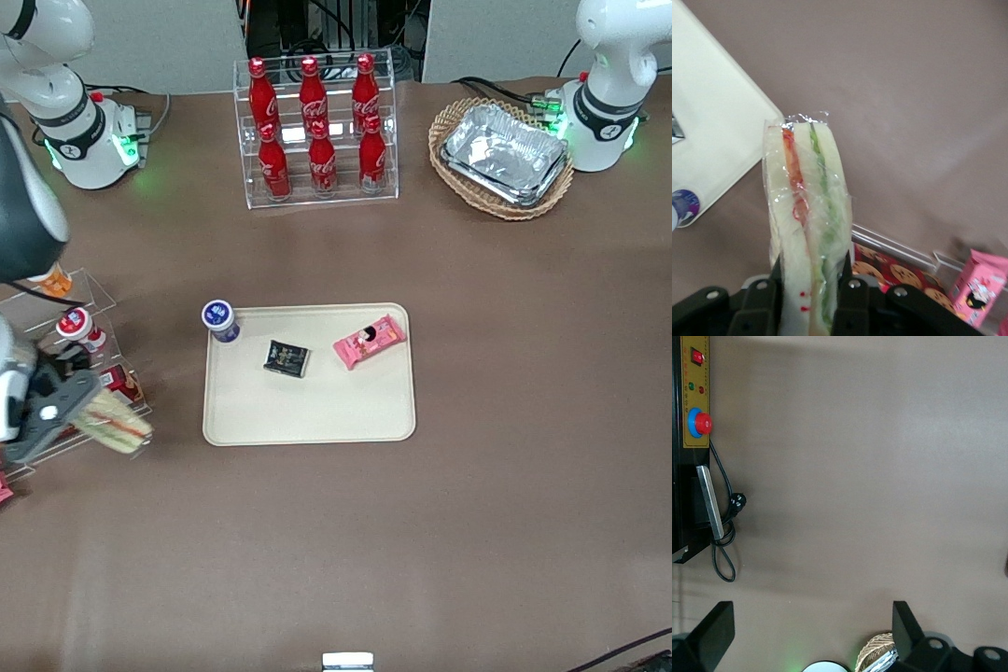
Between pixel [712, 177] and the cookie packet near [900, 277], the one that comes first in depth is the cookie packet near [900, 277].
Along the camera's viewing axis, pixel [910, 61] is 40.6cm out.
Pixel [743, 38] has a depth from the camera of 40.2cm.
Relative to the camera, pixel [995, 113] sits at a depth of 41.6cm.
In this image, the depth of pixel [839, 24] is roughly 39.8cm.
